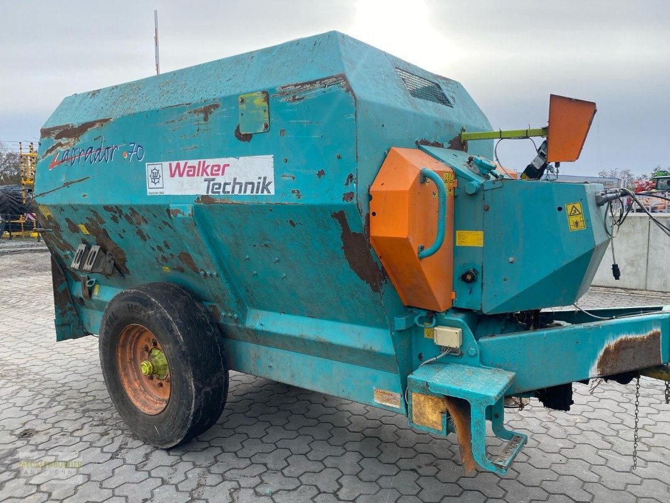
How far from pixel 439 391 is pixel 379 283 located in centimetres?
57

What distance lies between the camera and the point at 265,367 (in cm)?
321

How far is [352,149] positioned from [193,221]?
1.19 m

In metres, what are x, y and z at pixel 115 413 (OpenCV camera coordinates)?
(-1.71, 1.27, 3.95)

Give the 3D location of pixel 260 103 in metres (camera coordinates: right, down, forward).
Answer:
(-0.39, -0.77, 2.63)

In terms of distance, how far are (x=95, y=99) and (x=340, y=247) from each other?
244 centimetres

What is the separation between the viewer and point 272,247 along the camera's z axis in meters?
2.78

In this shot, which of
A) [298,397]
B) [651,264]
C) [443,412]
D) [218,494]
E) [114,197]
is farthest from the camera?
[651,264]

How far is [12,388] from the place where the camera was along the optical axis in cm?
444

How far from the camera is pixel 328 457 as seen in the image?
3.25 metres

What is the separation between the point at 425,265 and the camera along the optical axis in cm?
237

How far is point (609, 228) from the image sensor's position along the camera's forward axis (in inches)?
109

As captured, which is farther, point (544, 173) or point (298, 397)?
point (298, 397)

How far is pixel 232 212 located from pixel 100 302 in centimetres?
205

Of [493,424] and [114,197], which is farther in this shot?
[114,197]

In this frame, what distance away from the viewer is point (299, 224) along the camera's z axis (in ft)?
8.40

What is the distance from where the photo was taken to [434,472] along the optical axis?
10.0ft

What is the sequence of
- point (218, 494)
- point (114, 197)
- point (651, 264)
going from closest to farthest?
1. point (218, 494)
2. point (114, 197)
3. point (651, 264)

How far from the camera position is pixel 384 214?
7.51 feet

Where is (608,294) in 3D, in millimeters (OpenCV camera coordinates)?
(4319, 679, 7969)

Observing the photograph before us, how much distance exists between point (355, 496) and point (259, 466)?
2.18 feet

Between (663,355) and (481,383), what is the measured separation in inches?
36.0
